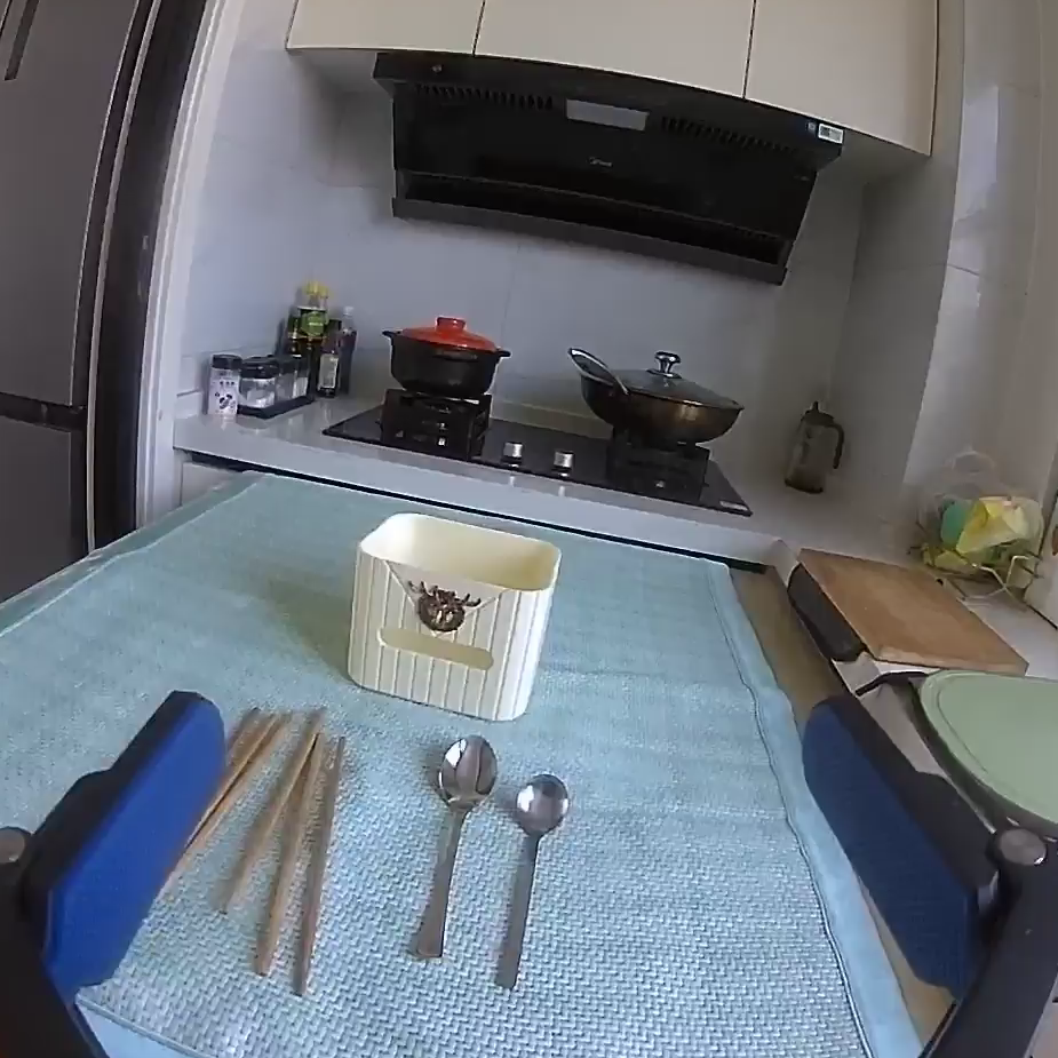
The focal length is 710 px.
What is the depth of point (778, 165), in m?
1.24
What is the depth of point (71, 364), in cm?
106.4
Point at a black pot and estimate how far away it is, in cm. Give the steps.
Pixel: (448, 370)
Opposite edges: (391, 357), (493, 375)
Size in pixels = √((493 − 391)² + (375 − 357)²) = 104 px
Real size ≈ 19.8 cm
Depth = focal length × real size / size in pixels = 710 × 19.8 / 104 = 135.2 cm
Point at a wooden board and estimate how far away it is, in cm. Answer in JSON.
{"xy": [906, 617], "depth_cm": 72.3}
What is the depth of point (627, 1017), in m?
0.29
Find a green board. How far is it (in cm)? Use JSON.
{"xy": [1051, 752], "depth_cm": 45.2}
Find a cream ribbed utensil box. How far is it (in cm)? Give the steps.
Pixel: (448, 612)
Opposite edges: (353, 595), (544, 636)
Size in pixels = √((544 − 353)² + (636 − 595)²) = 195 px
Real size ≈ 15.9 cm
Depth = focal length × real size / size in pixels = 710 × 15.9 / 195 = 57.9 cm
